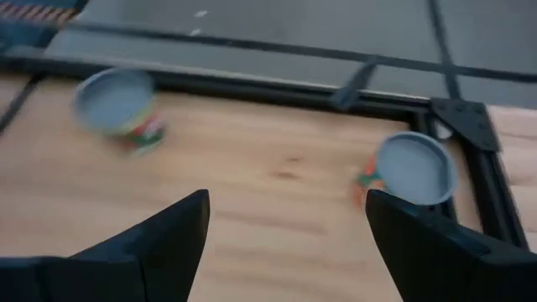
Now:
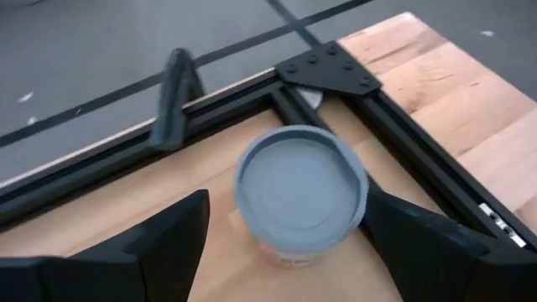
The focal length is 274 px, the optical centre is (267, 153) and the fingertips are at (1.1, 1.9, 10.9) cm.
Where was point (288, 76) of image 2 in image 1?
[436, 109]
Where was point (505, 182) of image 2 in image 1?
out of view
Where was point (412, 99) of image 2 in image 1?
[517, 176]
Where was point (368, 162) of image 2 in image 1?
[457, 193]
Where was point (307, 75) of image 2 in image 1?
[450, 115]
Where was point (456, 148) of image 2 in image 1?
[528, 225]
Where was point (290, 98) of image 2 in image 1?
[427, 124]
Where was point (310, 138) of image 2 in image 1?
[434, 151]
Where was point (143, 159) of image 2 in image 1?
[315, 106]
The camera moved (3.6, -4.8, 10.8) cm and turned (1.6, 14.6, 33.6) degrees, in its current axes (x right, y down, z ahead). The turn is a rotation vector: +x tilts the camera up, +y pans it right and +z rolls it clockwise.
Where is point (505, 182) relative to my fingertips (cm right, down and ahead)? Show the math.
In image 1: out of view, so can't triangulate
Depth by eye ≈ 18.0 cm
Right of the camera ≈ 15.8 cm
Down from the camera ≈ 2.0 cm
Offset = (right, down, depth) − fingertips = (15.8, 2.0, 18.0) − (1.1, 1.9, 10.9) = (14.7, 0.1, 7.1) cm
Would closing now pinch that exact spot? no
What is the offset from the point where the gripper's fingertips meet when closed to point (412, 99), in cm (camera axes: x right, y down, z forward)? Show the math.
In image 1: (517, 176)
Lens distortion: small, but the shift is too small to rely on once the turn is undone
Depth by eye ≈ 22.1 cm
Right of the camera = (x − centre x) × depth / focal length = (412 − 267) × 22.1 / 274 = 11.7 cm
Down from the camera = (y − centre y) × depth / focal length = (99 − 153) × 22.1 / 274 = -4.4 cm
Offset = (right, down, depth) − fingertips = (11.7, -4.4, 22.1) − (1.1, 1.9, 10.9) = (10.6, -6.3, 11.2) cm
Would closing now pinch that exact spot? no
